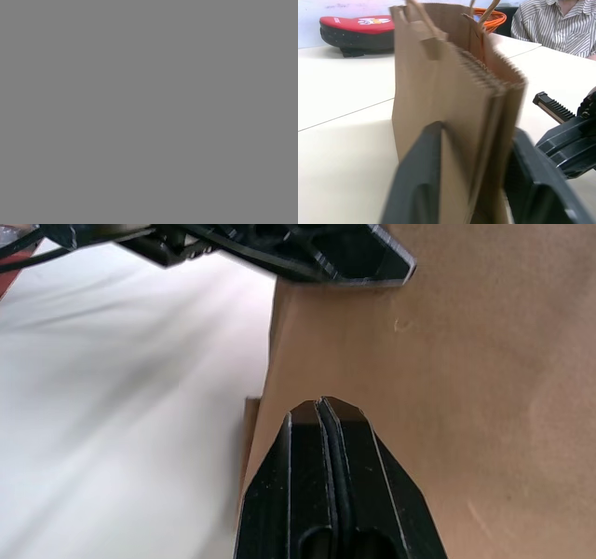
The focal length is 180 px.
- From where this photo was taken, how far away is the striped shirt at (554, 26)?
- Around 85.0 centimeters.
- Give the depth of the spot at pixel (533, 8) relative to the camera.
- Around 86.1 centimeters.
- camera to the spot at pixel (433, 131) longer than camera to the spot at pixel (579, 30)?
- No.
- Is the gap between the camera and the spot at pixel (544, 7) smaller than 60 centimeters?
- No.
- Which one is less deep in the scene, the spot at pixel (433, 52) or the spot at pixel (579, 36)?
- The spot at pixel (433, 52).
- Can you tell if the spot at pixel (438, 43) is more than 6 centimeters away from the camera?
- Yes.
